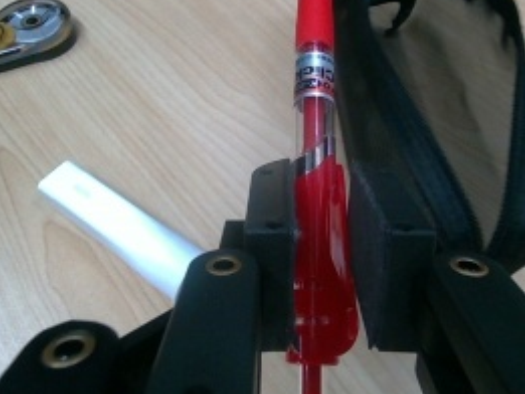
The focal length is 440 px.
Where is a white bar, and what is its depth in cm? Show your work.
Position in the image: (153, 250)
Edge pixels: (104, 243), (132, 204)
Size in pixels = √((132 - 104)² + (243 - 204)²) = 48 px
Real size ≈ 2.1 cm
Depth = focal length × real size / size in pixels = 440 × 2.1 / 48 = 19.2 cm
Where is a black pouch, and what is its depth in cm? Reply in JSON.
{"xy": [457, 193], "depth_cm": 14.9}
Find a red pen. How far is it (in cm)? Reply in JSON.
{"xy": [326, 306], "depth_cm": 9.9}
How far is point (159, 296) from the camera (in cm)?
19.4
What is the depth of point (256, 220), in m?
0.081
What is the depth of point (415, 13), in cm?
28.8
